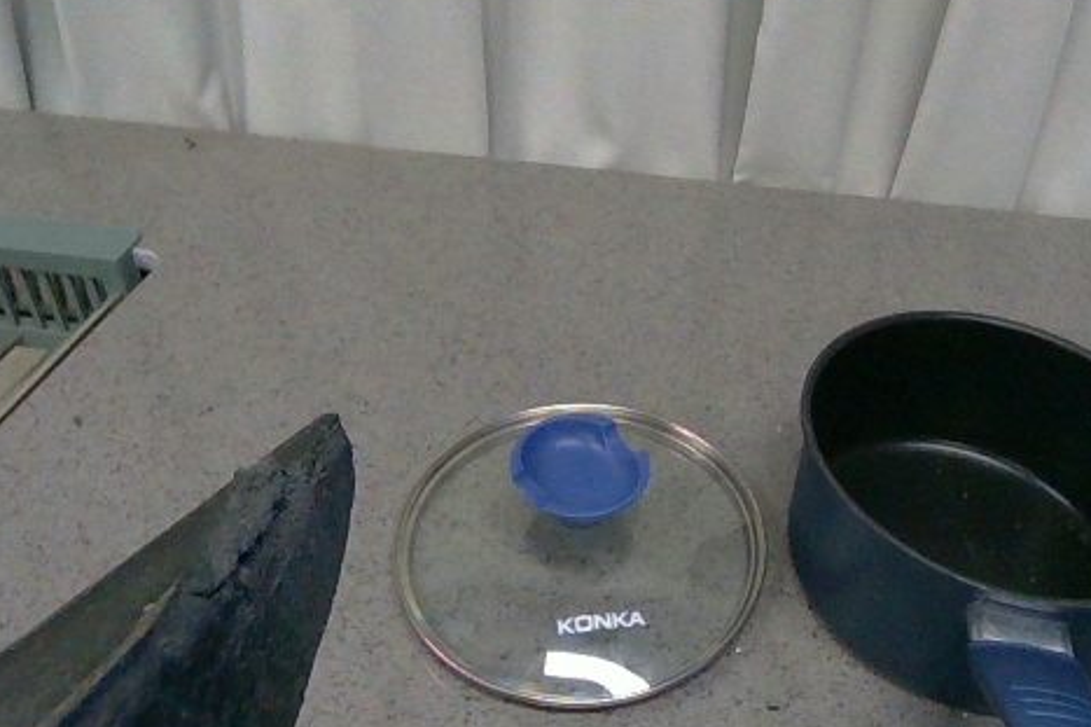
[INFO] the grey rack-the pot closer to camera: pot
[INFO] width of the lid in scene (metres): 0.166
[INFO] viewer distance to the lid (metres): 0.420
